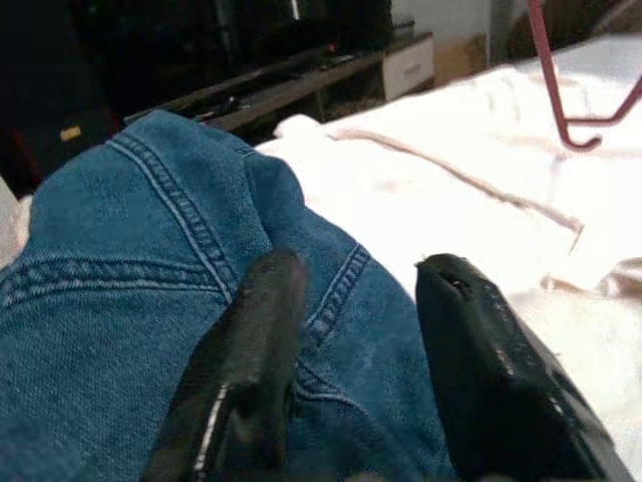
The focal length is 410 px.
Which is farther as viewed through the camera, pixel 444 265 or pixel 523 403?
pixel 444 265

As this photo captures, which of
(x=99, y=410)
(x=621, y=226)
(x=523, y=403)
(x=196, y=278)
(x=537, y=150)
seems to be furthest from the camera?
(x=537, y=150)

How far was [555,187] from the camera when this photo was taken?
30.4 centimetres

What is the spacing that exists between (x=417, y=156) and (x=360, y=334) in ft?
0.938

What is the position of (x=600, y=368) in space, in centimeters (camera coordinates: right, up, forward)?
(11.7, -5.5, 17.2)

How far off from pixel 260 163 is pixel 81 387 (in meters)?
0.110

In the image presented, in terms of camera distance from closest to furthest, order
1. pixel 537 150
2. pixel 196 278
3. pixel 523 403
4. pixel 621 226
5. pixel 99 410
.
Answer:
pixel 523 403
pixel 99 410
pixel 196 278
pixel 621 226
pixel 537 150

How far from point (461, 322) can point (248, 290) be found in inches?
1.56

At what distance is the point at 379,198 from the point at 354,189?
29 millimetres

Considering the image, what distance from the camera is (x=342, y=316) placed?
143 mm

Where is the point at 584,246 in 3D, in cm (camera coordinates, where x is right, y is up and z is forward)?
(15.3, -0.4, 23.9)

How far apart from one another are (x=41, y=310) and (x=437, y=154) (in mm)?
344

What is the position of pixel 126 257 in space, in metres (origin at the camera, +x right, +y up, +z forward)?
(-0.057, -0.005, 0.115)

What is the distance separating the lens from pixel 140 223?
0.129m

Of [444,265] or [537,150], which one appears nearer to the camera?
[444,265]

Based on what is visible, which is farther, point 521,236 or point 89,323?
point 521,236

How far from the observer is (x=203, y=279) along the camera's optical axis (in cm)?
12.5

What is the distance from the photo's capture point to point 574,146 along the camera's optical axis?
0.359 m

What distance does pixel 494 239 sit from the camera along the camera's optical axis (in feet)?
0.913

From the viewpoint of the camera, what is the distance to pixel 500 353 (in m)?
0.064

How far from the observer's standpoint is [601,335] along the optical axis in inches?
7.23

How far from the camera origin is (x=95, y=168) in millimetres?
143

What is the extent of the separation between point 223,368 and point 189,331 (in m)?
0.054
